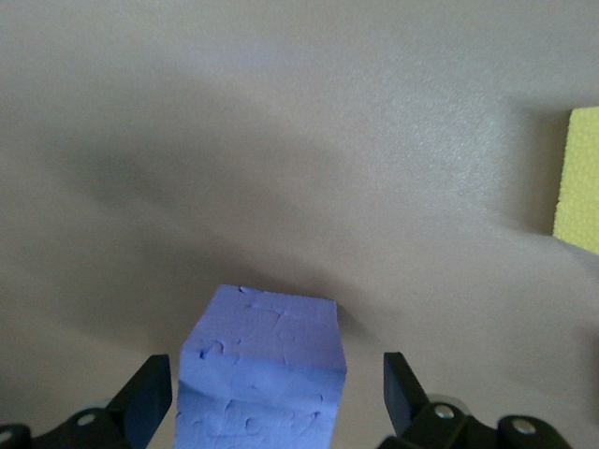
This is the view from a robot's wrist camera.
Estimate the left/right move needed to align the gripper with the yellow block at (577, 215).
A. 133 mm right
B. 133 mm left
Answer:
A
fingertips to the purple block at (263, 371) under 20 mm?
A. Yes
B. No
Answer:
B
